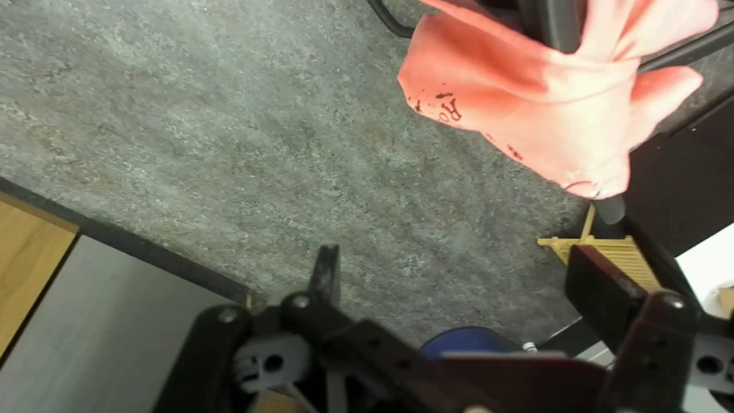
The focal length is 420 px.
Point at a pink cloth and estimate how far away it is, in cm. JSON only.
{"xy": [516, 86], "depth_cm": 29.2}
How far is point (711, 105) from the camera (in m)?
1.54
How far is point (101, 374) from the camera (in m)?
1.06
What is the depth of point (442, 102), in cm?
35.6
